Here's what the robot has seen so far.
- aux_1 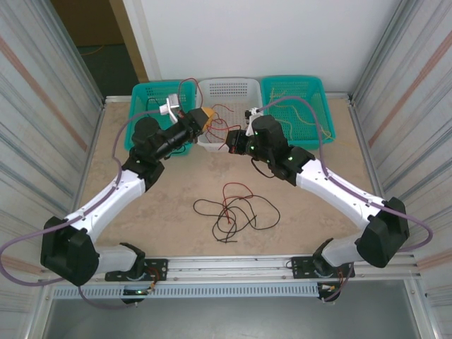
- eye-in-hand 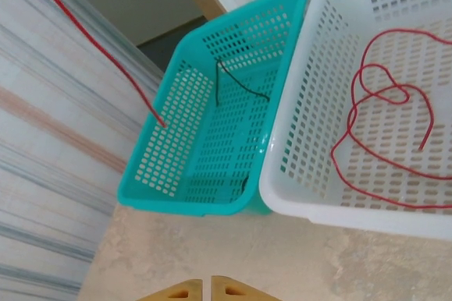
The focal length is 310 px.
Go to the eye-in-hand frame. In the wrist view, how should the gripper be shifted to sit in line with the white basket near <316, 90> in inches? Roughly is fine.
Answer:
Translate 5 inches right and 0 inches up.
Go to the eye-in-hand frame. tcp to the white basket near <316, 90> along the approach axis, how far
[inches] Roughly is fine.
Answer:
12 inches or so.
